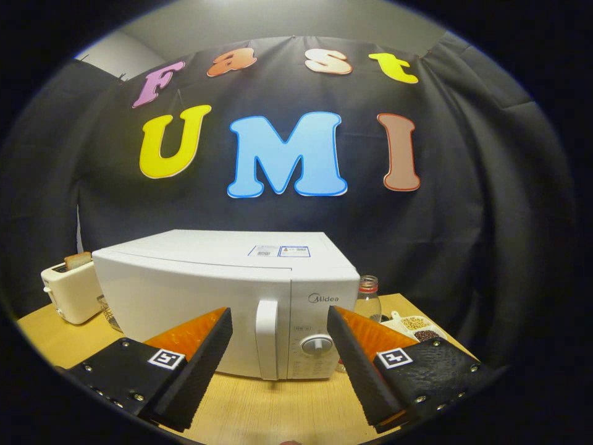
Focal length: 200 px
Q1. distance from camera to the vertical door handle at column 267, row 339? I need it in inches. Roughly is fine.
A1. ~7 inches

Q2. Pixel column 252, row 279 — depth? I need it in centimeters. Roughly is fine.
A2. ~18 centimeters

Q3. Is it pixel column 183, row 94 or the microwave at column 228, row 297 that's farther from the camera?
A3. pixel column 183, row 94

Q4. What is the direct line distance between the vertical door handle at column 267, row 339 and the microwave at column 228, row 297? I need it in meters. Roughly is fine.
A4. ~0.06 meters

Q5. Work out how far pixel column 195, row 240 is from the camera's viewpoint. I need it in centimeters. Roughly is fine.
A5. ~33 centimeters

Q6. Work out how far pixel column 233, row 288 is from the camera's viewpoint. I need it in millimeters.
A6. ~184 millimeters

